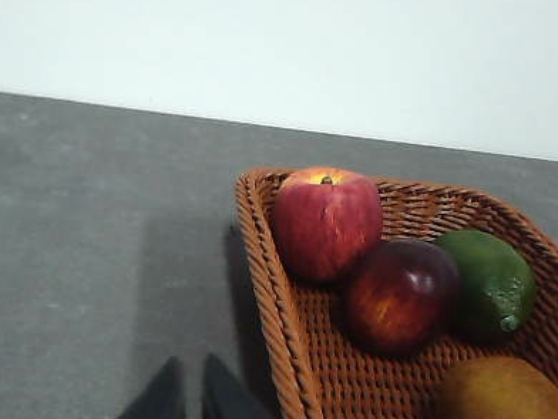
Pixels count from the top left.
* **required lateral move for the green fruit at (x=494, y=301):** Right.
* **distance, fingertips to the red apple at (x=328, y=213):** 271 mm.
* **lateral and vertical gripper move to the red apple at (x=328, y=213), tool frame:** Right by 78 mm, then down by 58 mm.
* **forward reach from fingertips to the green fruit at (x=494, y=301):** 213 mm.
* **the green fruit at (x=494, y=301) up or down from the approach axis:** Down.
